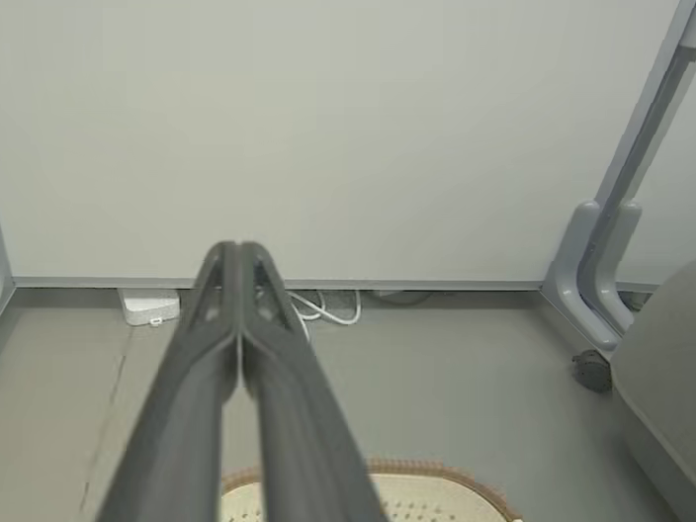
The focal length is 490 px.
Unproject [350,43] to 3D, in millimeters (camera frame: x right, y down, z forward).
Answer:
(5, -288, 632)

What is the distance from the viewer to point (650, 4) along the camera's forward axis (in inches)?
27.69

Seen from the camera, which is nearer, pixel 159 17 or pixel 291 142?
pixel 159 17

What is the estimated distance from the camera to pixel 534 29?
683 mm

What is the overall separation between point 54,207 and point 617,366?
2.663 ft

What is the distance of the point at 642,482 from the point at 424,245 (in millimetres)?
430

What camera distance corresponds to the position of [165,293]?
81.7cm

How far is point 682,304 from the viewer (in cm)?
62.4

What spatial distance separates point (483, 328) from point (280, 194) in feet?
1.51

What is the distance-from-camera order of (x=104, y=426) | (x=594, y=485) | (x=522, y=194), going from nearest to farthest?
(x=104, y=426)
(x=594, y=485)
(x=522, y=194)

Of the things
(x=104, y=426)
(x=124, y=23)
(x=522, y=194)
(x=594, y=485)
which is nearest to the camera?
(x=124, y=23)

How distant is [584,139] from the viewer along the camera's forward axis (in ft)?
2.64

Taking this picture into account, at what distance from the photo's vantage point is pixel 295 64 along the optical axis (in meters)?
0.63

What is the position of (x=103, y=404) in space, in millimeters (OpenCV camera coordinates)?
(-341, 205, 646)

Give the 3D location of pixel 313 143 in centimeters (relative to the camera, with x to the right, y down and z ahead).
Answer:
(-4.8, -17.2, 70.0)

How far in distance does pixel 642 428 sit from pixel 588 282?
354 mm

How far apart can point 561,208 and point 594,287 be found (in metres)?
0.19

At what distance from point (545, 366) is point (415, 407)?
26.6 centimetres

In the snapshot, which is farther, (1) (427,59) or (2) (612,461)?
(2) (612,461)

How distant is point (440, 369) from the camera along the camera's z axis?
0.84 meters

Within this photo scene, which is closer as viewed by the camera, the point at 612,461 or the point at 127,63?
the point at 127,63

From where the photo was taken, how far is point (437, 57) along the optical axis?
0.67 meters

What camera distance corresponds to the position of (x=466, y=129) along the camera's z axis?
0.74m
